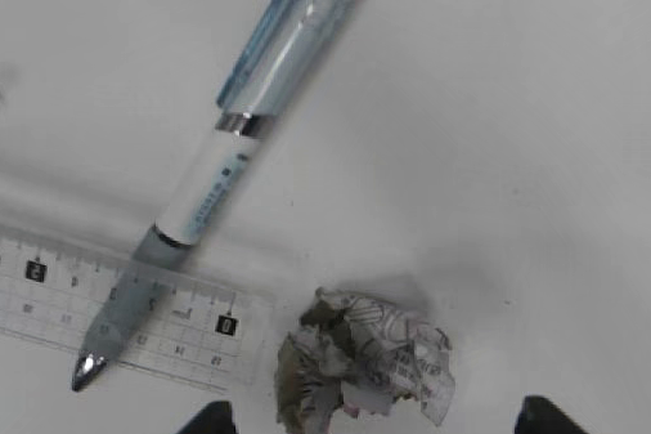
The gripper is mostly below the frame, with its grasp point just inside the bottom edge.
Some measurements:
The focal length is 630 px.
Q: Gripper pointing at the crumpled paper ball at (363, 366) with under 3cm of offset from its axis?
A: Yep
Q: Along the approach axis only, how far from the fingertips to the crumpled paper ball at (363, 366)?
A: 46mm
